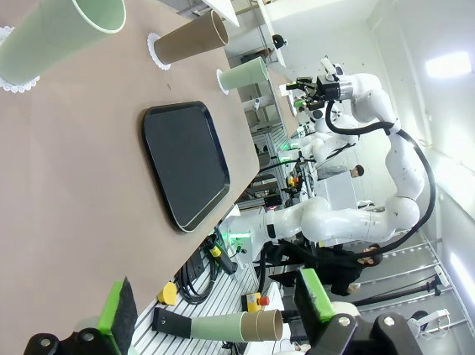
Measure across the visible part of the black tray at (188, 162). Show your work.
Physical size: about 26.0 cm
Edge pixels: (170, 105), (205, 215)
Size in pixels = sqrt((205 - 170)^2 + (215 - 105)^2) = 115 px
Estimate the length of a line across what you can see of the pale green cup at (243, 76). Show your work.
Physical size: about 7.5 cm
Edge pixels: (239, 65), (247, 85)
Size in pixels = sqrt((247 - 239)^2 + (85 - 65)^2) = 22 px
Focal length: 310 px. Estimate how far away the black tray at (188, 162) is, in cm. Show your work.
Distance = focal length * physical size / size in pixels = 310 * 26.0 / 115 = 70.1 cm
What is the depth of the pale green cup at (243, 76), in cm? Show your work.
Distance = focal length * physical size / size in pixels = 310 * 7.5 / 22 = 105.7 cm
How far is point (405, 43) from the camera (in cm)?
334.3
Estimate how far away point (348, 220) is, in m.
1.005
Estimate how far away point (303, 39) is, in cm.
462.9
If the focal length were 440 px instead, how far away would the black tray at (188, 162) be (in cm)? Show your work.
Distance = focal length * physical size / size in pixels = 440 * 26.0 / 115 = 99.5 cm
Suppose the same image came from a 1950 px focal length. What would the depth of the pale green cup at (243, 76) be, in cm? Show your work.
Distance = focal length * physical size / size in pixels = 1950 * 7.5 / 22 = 664.8 cm
